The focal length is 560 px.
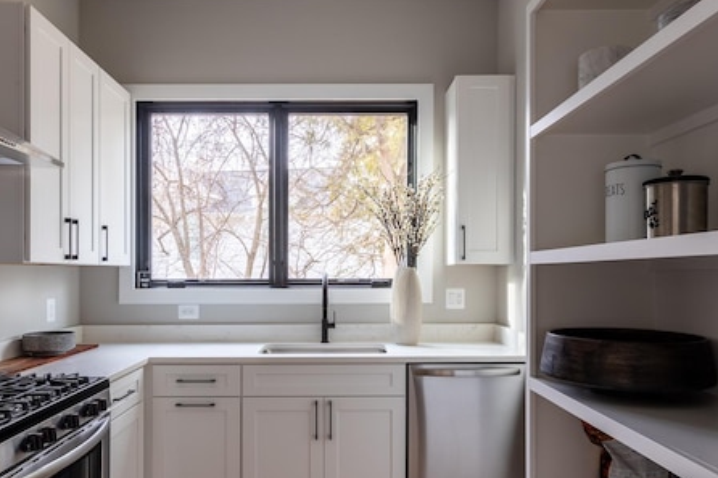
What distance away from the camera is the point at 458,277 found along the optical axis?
329 centimetres

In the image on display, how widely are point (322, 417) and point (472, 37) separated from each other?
2305 millimetres

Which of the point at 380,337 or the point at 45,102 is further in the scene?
the point at 380,337

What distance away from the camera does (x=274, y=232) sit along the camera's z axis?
10.8 ft

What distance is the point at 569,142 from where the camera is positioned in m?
1.48

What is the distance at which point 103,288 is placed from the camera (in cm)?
319

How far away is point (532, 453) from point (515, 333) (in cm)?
151

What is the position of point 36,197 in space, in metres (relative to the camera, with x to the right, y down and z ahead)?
(-1.27, -0.16, 2.15)

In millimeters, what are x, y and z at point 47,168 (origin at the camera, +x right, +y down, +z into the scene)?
(-1276, -288, 2255)

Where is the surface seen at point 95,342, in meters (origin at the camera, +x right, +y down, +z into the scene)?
(-1.52, 0.60, 3.14)

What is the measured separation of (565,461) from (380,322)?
6.10 ft

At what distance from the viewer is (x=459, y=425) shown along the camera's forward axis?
8.61 feet

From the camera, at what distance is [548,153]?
1.48 meters

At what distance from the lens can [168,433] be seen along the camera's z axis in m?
2.55

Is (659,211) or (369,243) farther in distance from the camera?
(369,243)

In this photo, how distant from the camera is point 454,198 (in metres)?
3.06

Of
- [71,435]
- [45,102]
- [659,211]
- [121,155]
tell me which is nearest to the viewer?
[659,211]

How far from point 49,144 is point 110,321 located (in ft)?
4.22

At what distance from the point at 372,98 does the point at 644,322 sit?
220cm

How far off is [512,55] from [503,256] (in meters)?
1.07

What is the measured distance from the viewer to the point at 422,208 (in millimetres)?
3111

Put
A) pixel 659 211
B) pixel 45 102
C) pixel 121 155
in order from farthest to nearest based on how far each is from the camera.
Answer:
pixel 121 155 > pixel 45 102 > pixel 659 211

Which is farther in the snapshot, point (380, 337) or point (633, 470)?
point (380, 337)
